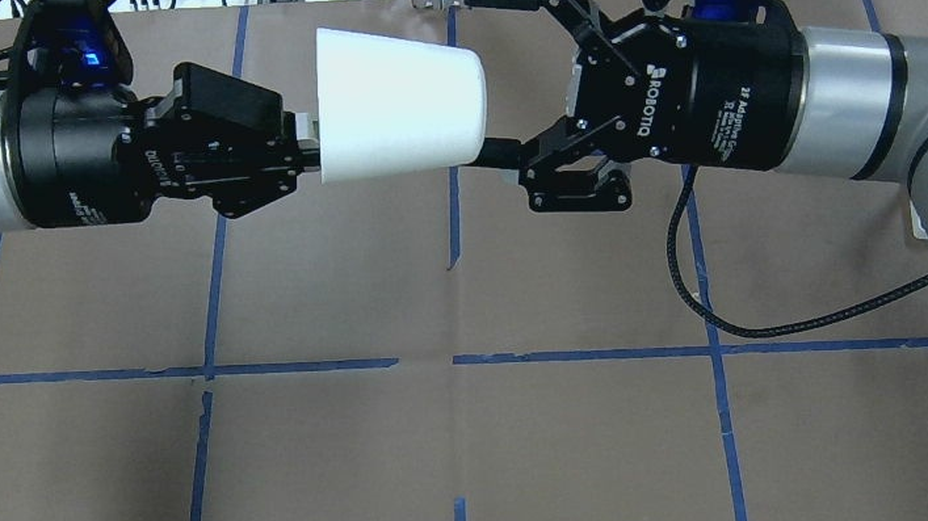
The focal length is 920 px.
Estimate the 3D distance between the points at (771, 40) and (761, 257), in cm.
48.2
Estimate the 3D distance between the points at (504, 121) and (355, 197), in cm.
18.6
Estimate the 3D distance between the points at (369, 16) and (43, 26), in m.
0.635
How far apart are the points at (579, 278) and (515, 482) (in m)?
0.221
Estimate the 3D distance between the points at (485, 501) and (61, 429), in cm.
41.0
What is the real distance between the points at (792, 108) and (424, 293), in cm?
49.6
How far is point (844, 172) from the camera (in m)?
0.483
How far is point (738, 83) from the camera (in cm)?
45.5
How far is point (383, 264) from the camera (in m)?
0.936
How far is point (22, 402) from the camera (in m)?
0.893
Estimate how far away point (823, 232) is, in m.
0.916
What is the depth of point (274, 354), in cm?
90.1
